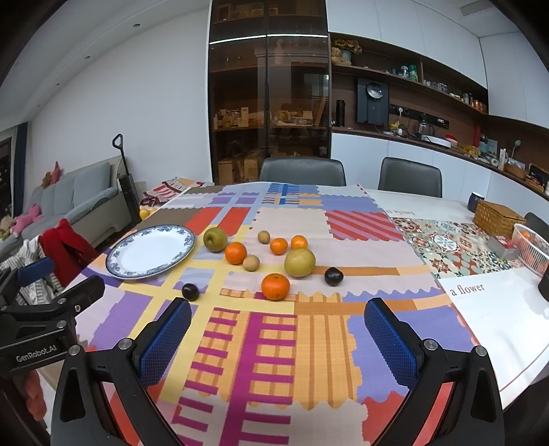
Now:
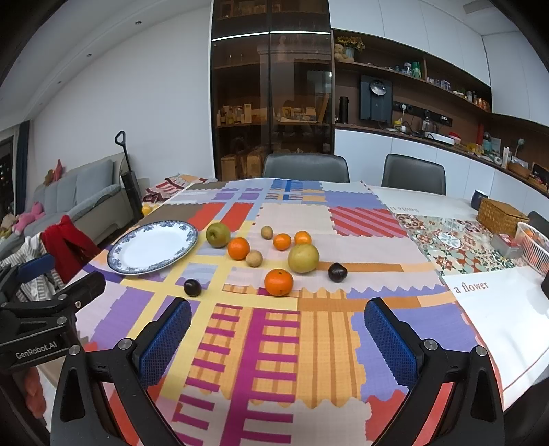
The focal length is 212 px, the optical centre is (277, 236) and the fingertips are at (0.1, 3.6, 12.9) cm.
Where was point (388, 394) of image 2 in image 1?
[384, 395]
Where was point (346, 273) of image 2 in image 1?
[342, 277]
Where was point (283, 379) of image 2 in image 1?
[280, 382]
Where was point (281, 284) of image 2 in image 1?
[277, 288]
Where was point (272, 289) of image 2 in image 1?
[269, 293]
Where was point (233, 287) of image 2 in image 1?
[231, 291]
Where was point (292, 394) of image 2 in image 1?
[289, 396]
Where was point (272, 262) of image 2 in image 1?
[269, 267]
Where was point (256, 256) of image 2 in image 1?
[253, 260]
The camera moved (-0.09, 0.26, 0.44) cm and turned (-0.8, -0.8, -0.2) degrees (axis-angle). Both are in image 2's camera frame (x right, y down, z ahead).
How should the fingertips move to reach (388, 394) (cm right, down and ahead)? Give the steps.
Same point in image 1: (384, 395)
Lens distortion: too large to triangulate
Depth by eye: about 15.5 cm
Right of the camera: about 11.8 cm
Down from the camera: about 16.8 cm
From the fingertips = (right, down, depth) - fingertips = (11.8, 16.8, 15.5) - (0.1, 3.6, 12.9) = (11.7, 13.2, 2.6) cm
Between the fingers? no
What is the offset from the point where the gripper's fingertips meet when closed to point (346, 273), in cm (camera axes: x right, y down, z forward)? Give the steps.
Same point in image 1: (342, 277)
Lens distortion: small
With the camera's turn undone = (342, 277) rotated by (0.8, 0.8, 0.2) degrees = (345, 274)
Disparity in x = 345 - 346 = -1 px, too small to triangulate
Depth by eye: about 31.0 cm
Right of the camera: about 10.5 cm
Down from the camera: about 5.6 cm
From the fingertips = (right, down, depth) - fingertips = (10.5, 5.6, 31.0) - (0.1, 3.6, 12.9) = (10.4, 2.0, 18.1) cm
Between the fingers? no
